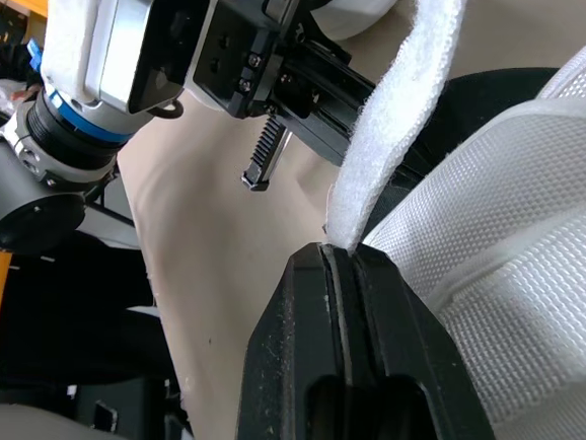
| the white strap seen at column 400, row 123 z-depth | 80 mm |
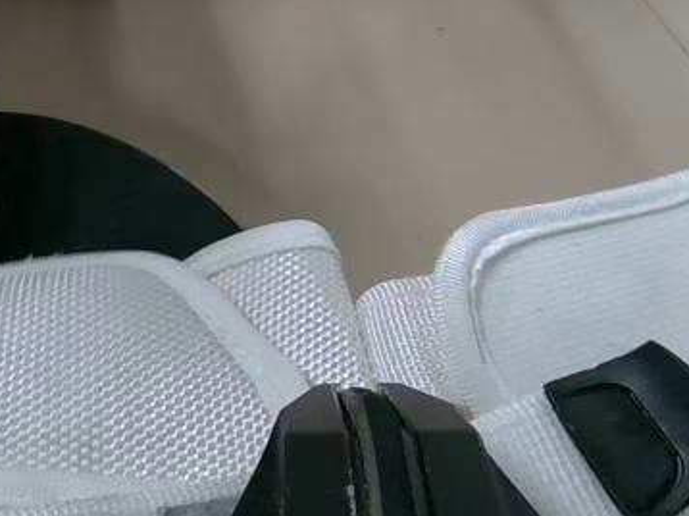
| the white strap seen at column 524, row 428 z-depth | 100 mm |
